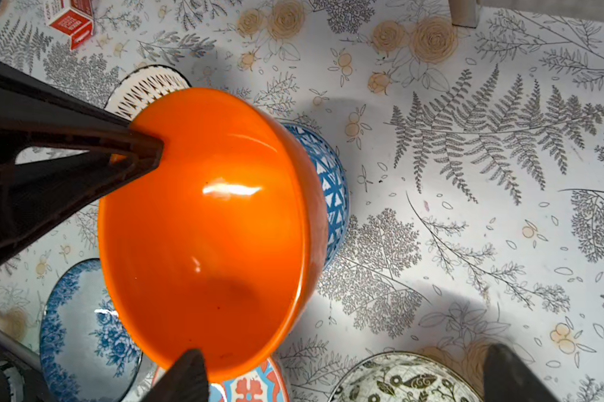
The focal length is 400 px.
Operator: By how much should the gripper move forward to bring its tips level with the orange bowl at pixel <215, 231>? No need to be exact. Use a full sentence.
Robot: The along-axis distance from the fingertips to the orange bowl at pixel <215, 231> works out to 10 centimeters.
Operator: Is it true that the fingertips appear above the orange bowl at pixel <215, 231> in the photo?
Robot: No.
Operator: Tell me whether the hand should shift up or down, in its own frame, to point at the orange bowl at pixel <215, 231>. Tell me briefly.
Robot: You'd move down.
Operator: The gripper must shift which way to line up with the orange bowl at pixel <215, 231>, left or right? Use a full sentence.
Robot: To center on the orange bowl at pixel <215, 231>, the arm must translate left.
